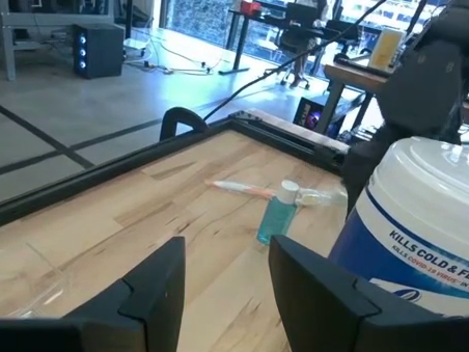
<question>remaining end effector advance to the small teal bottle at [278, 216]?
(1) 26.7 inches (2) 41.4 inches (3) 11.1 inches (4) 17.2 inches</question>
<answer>(3) 11.1 inches</answer>
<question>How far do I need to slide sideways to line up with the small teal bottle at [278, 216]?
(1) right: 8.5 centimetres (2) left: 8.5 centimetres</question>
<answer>(1) right: 8.5 centimetres</answer>
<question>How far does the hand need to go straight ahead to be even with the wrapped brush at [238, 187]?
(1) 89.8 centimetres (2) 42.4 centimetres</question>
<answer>(2) 42.4 centimetres</answer>
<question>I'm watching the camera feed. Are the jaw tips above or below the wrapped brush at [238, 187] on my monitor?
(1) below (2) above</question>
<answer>(1) below</answer>
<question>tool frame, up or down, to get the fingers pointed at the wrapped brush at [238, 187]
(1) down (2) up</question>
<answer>(1) down</answer>
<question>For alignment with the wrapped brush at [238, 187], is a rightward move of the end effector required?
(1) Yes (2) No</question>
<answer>(1) Yes</answer>
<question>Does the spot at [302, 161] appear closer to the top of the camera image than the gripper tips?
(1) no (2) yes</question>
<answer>(2) yes</answer>
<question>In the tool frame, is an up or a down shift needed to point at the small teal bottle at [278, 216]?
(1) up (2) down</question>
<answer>(2) down</answer>
